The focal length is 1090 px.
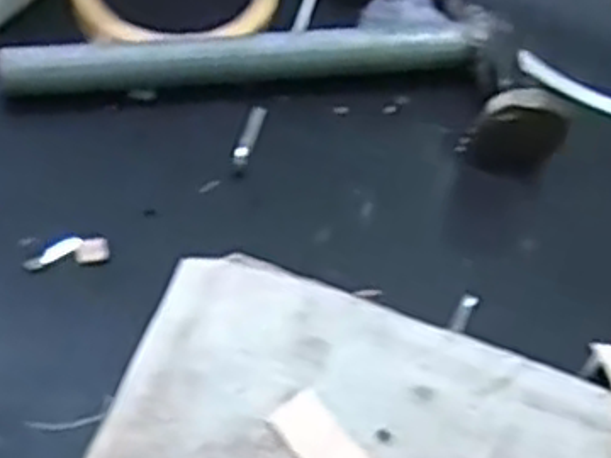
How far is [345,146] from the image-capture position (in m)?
0.466

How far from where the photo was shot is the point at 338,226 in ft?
1.437

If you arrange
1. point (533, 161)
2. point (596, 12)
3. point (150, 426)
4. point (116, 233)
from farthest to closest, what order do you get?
1. point (596, 12)
2. point (533, 161)
3. point (116, 233)
4. point (150, 426)

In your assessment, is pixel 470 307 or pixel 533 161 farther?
pixel 533 161

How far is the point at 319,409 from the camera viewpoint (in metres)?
0.348

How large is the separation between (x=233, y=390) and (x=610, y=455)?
122 mm

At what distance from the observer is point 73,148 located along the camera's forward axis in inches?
17.80

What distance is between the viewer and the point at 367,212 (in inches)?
17.45

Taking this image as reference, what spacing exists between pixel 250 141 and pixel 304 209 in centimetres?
4.1

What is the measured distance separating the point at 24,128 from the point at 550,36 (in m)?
0.246

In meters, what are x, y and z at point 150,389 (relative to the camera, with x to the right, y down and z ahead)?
(-0.050, 0.051, 0.345)

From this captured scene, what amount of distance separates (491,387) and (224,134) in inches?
6.46

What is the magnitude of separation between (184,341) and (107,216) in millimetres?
85

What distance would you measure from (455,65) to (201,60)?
11.3cm

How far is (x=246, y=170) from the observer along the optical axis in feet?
1.482

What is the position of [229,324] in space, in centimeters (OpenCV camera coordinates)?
(-2.5, 3.2, 36.6)

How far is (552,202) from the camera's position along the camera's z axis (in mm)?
465

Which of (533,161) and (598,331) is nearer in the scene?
(598,331)

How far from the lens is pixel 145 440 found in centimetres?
33.4

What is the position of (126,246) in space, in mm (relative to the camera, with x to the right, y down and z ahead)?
(-69, 7, 415)

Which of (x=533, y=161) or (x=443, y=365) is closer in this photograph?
(x=443, y=365)

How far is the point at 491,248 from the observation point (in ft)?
1.446

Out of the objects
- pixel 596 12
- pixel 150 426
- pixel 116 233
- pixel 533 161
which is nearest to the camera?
pixel 150 426
